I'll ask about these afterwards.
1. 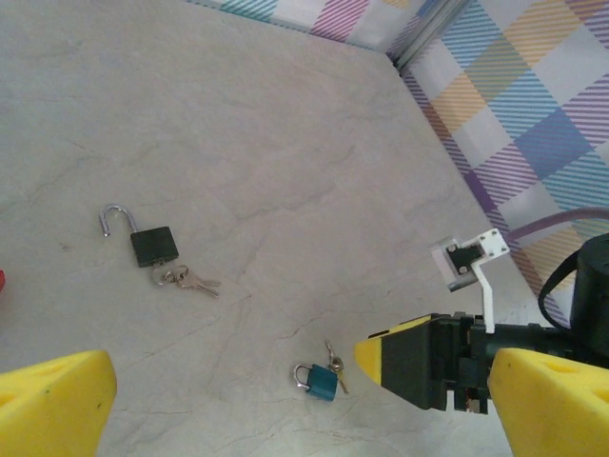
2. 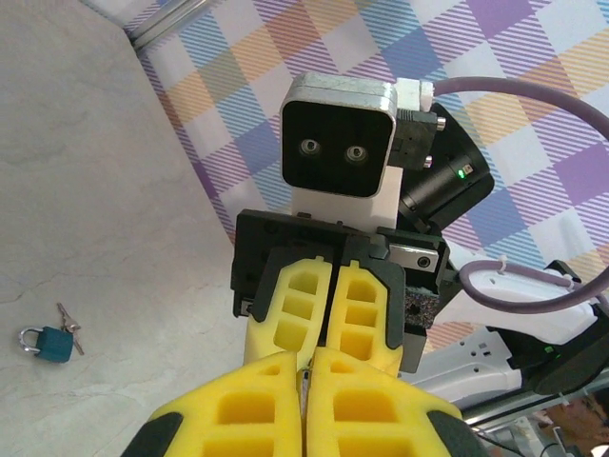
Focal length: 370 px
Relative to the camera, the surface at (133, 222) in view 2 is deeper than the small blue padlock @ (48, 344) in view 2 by 19.1 centimetres.
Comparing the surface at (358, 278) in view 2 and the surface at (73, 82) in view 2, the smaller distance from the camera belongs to the surface at (358, 278) in view 2.
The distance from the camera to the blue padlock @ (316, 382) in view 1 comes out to 31.9 centimetres.
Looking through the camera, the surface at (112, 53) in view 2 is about 65.4 centimetres away.
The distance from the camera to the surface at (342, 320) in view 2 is 13.0 centimetres.
